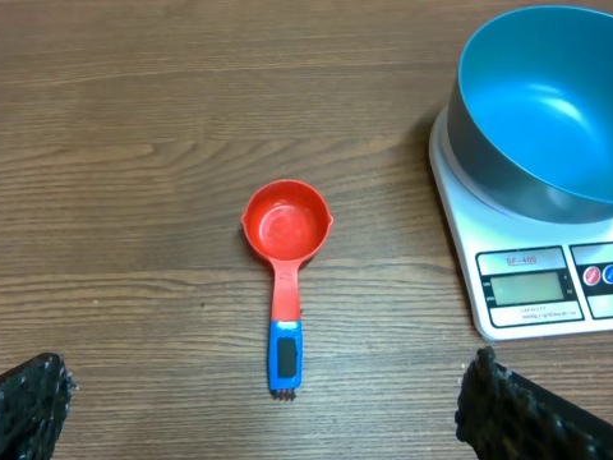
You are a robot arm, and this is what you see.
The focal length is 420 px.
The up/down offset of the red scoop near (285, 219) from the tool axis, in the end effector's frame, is 6.4 cm down.
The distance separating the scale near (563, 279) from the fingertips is 29.8 cm.
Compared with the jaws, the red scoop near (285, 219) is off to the right.
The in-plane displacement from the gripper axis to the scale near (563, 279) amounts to 21.5 cm right and 9.2 cm down.
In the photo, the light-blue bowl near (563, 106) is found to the right of the gripper.
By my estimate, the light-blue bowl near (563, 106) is 33.9 cm from the camera.
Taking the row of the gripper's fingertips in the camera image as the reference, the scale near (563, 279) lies above it.
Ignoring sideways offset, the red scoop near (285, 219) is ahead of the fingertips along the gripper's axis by 22.8 cm.
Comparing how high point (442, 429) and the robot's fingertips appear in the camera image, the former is lower.
